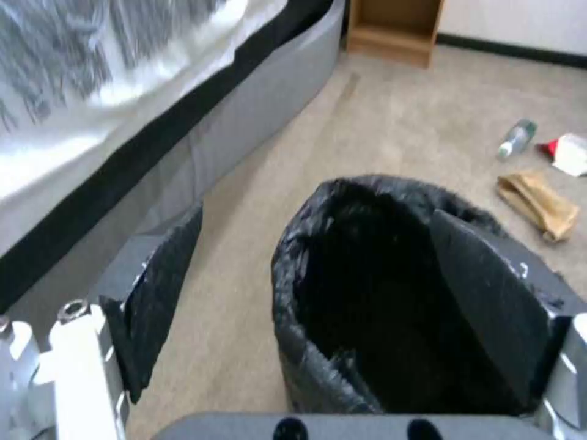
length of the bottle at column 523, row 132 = 14.2 centimeters
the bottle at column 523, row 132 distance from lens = 92.8 centimeters
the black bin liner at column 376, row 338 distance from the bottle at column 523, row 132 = 82.7 centimeters
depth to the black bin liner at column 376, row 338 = 46.1 centimeters
